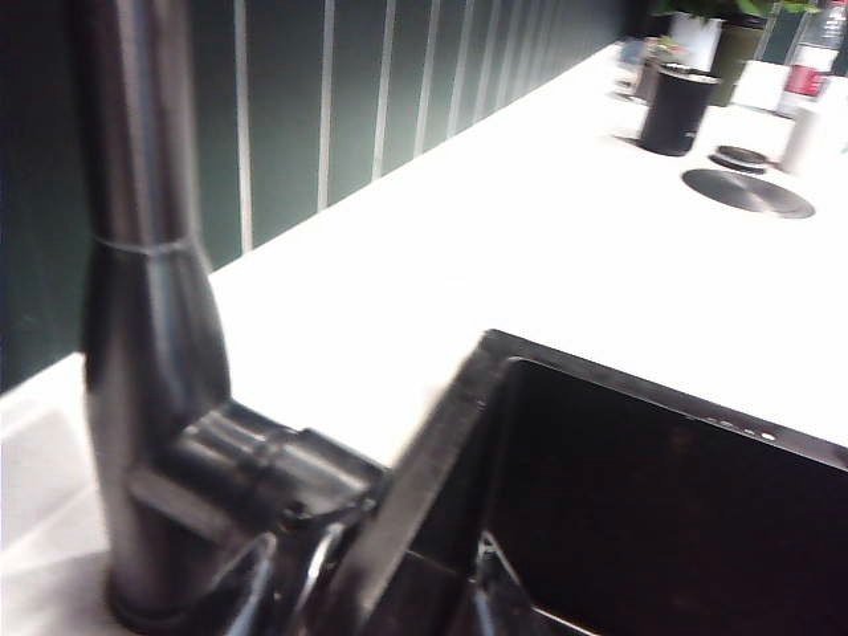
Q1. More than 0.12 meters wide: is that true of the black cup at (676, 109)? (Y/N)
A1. N

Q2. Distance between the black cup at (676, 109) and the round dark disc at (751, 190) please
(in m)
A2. approximately 0.153 meters

